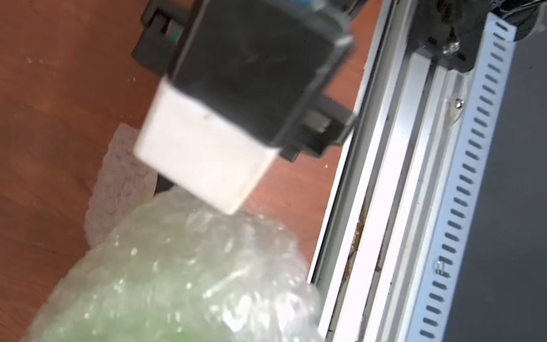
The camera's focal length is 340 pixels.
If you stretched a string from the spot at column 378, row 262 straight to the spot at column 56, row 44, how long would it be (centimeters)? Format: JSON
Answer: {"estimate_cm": 33}
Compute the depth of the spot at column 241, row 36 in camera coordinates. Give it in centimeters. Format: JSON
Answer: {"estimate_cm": 7}
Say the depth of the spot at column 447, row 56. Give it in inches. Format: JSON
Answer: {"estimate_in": 15}
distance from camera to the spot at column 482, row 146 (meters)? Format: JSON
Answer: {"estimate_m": 0.40}
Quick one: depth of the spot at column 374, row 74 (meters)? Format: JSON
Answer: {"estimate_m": 0.35}
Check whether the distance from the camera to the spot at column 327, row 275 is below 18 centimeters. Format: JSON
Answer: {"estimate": false}
